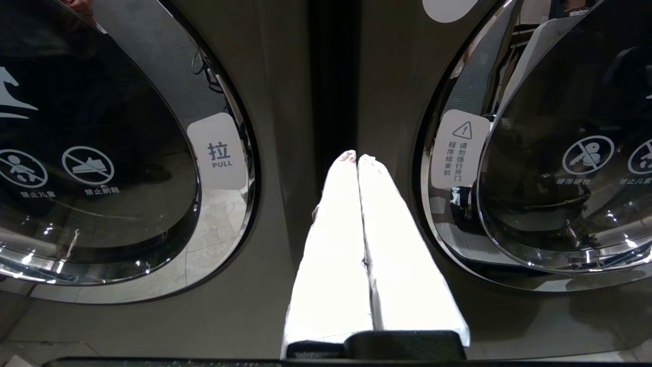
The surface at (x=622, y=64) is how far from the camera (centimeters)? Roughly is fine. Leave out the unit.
32
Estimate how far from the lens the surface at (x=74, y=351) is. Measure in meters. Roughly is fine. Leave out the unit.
0.67
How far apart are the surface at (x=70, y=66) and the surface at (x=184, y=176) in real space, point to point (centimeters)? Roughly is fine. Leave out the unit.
15
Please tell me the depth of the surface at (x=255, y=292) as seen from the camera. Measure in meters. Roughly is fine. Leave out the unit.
0.56
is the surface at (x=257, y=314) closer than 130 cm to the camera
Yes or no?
Yes.
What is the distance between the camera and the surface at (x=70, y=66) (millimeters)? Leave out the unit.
317
